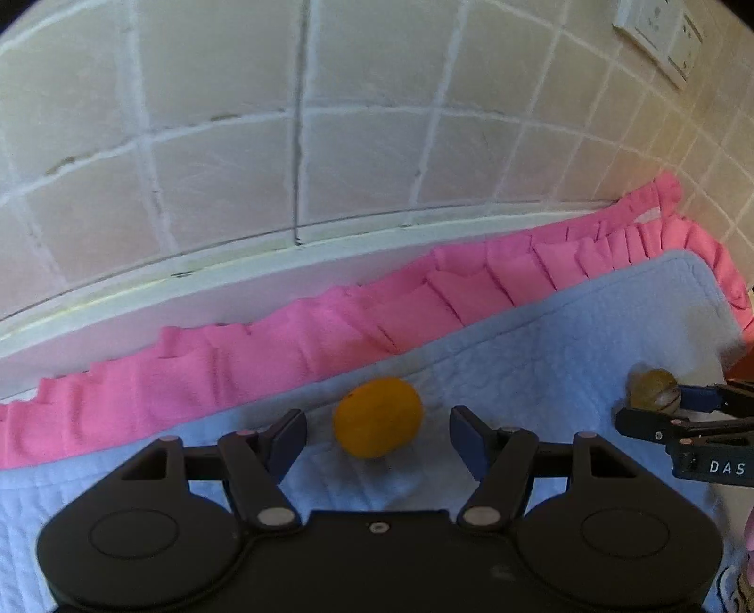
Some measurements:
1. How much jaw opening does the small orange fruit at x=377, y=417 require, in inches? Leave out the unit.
1.6
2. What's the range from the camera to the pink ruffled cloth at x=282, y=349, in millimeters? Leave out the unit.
186
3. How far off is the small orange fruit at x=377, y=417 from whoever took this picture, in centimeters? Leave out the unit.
14.3
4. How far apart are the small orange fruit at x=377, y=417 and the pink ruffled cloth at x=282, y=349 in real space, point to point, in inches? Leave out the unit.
2.8
